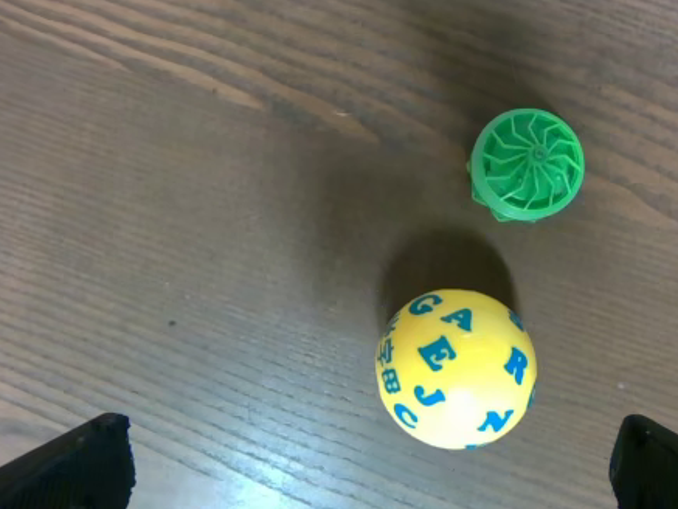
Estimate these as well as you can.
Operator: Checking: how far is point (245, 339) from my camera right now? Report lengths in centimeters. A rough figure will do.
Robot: About 25 cm
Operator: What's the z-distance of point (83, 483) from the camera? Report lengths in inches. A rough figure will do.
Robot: About 3 in
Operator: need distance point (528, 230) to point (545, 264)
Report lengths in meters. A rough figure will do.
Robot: About 0.02 m
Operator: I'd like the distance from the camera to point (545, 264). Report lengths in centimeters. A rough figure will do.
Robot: About 25 cm
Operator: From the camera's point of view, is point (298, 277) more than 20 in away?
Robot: No
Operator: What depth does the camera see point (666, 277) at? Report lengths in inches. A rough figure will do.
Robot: About 10 in
